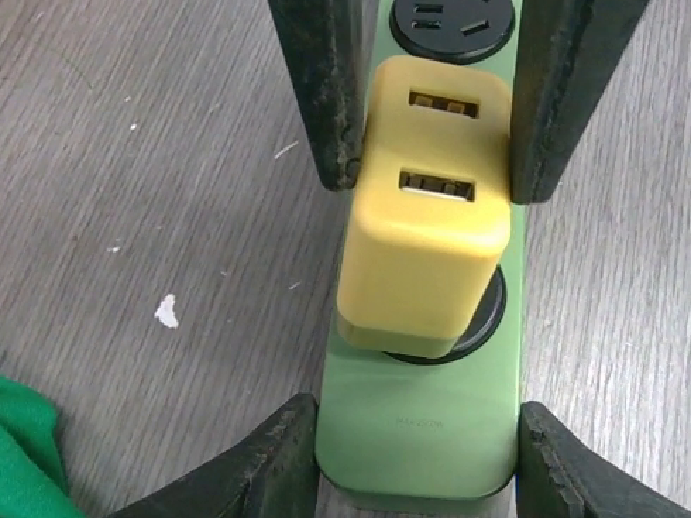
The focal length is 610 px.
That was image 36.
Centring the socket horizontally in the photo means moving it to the left.
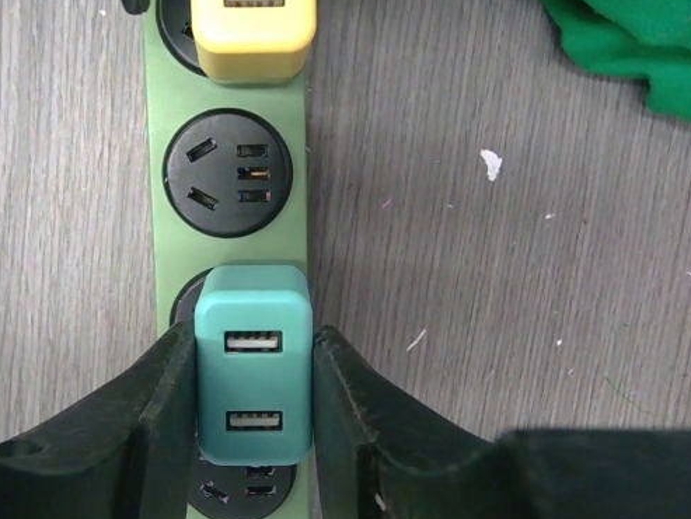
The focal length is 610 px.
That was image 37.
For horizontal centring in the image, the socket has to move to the right.
